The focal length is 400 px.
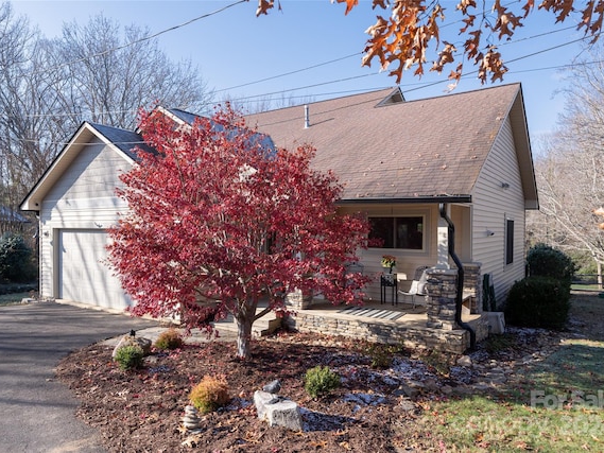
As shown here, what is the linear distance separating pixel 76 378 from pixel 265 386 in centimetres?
293

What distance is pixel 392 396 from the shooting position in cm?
520

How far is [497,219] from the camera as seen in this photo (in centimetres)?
1060

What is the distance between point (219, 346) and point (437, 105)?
8972 mm

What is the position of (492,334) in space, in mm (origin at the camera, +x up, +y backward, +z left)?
(-2252, -8446, -3956)

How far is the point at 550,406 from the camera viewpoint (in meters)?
4.96

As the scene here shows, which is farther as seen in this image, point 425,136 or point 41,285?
point 41,285

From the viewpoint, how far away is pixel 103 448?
4.00 meters

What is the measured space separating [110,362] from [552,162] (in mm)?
27296

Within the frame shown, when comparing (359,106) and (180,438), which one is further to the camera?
(359,106)

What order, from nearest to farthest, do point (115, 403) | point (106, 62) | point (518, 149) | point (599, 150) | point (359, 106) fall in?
point (115, 403), point (518, 149), point (359, 106), point (599, 150), point (106, 62)

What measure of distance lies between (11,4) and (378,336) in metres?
23.5

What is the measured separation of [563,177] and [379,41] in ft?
78.4

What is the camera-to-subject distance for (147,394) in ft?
17.2

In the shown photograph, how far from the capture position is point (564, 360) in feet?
22.8

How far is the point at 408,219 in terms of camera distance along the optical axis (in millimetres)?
9236

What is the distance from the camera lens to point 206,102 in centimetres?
2541

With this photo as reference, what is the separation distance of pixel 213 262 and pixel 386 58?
11.9 ft

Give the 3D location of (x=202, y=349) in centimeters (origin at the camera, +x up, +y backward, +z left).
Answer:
(-215, -706, 174)

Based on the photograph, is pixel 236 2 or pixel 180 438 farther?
pixel 236 2

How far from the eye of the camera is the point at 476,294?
27.3ft

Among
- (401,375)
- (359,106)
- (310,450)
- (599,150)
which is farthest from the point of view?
(599,150)

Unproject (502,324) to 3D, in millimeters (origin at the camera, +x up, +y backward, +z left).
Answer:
(-2086, -8674, -4289)
